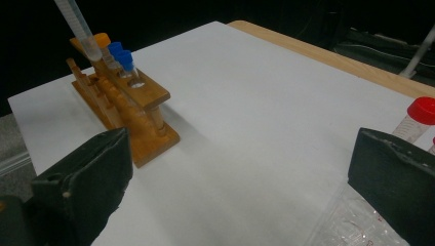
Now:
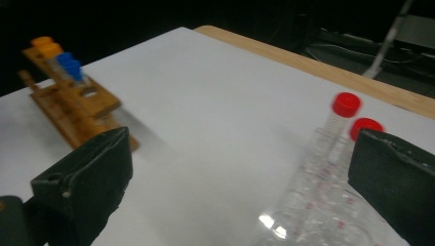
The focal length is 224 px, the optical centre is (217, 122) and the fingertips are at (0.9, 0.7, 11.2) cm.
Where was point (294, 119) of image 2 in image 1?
[340, 122]
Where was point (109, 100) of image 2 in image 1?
[158, 92]
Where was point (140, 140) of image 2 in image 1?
[180, 134]
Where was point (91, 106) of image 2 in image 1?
[141, 97]
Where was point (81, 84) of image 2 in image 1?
[129, 74]
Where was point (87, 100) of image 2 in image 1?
[136, 91]
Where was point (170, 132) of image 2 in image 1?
[210, 128]
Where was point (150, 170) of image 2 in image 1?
[191, 165]
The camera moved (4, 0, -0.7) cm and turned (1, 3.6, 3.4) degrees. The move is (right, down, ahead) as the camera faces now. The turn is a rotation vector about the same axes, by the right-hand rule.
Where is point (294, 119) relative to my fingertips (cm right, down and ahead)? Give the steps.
Match in image 1: (340, 122)
Lens distortion: small
Corrected for the turn = (340, 122) rotated by (-1, -3.6, -3.4) degrees = (322, 119)
Shift in x = 322 - 294 = 28 px
Pixels from centre = 322 - 217 = 105 px
Depth = (focal length * move right - pixels from centre * move ahead) / shift = (224 * 4 - 105 * (-0.7)) / 28 = (896 - (-73.5)) / 28 = 969.5 / 28 = 34.6 cm
Right of the camera ≈ 12.1 cm
Down from the camera ≈ -0.5 cm
Offset = (right, down, depth) - fingertips = (12.1, -0.5, 34.6) - (0.9, 0.7, 11.2) = (11.2, -1.2, 23.4) cm
Between the fingers? no
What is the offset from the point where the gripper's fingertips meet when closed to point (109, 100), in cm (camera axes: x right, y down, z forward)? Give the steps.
Match in image 1: (158, 92)
Lens distortion: small
Corrected for the turn = (158, 92) rotated by (-1, -3.6, -3.4) degrees = (141, 99)
Shift in x = 141 - 109 = 32 px
Pixels from centre = 141 - 217 = -76 px
Depth = (focal length * move right - pixels from centre * move ahead) / shift = (224 * 4 - (-76) * (-0.7)) / 32 = (896 - 53.2) / 32 = 842.8 / 32 = 26.3 cm
Right of the camera = (x - centre x) * depth / focal length = (109 - 217) * 26.3 / 224 = -12.7 cm
Down from the camera = (y - centre y) * depth / focal length = (100 - 122) * 26.3 / 224 = -2.6 cm
Offset = (right, down, depth) - fingertips = (-12.7, -2.6, 26.3) - (0.9, 0.7, 11.2) = (-13.6, -3.3, 15.1) cm
Between the fingers? no
